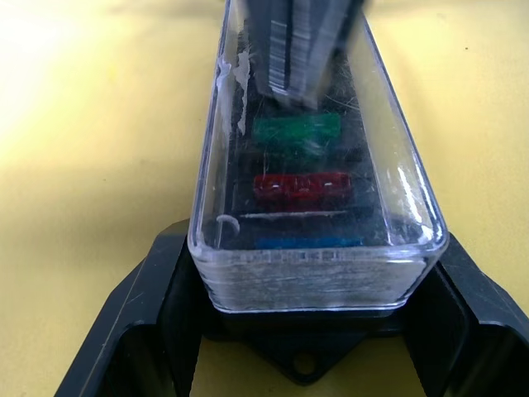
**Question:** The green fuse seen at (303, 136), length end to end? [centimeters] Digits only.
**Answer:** 1.9

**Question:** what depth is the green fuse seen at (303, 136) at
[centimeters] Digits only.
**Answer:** 7.1

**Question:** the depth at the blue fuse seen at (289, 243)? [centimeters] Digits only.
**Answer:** 5.6

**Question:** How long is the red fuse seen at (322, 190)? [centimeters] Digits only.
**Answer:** 1.8

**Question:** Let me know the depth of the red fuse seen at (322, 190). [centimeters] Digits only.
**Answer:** 6.3

